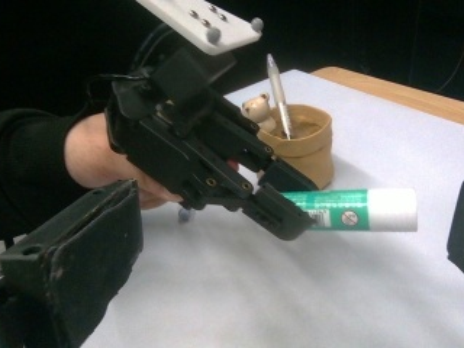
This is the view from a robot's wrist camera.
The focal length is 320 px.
width (the white-capped teal glue stick):
2 cm
nearer item, the white-capped teal glue stick vs the pen holder:
the white-capped teal glue stick
the white-capped teal glue stick overall length:
6 cm
